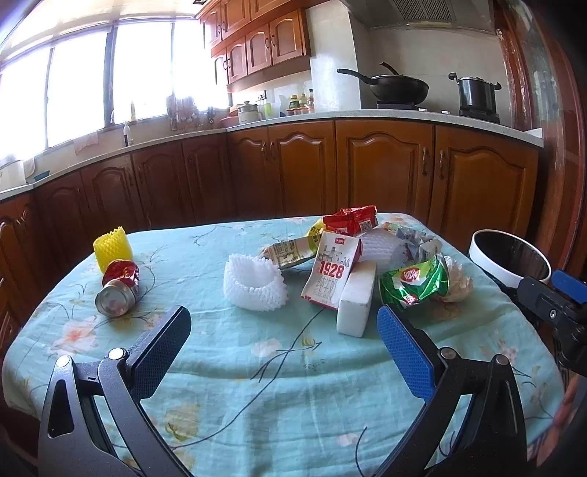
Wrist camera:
the table @ (219, 367) distance from lens: 19 cm
point (253, 133) distance from lens: 132 cm
point (408, 179) distance from lens: 79 cm
point (283, 183) distance from lens: 130 cm
point (401, 184) distance from lens: 82 cm
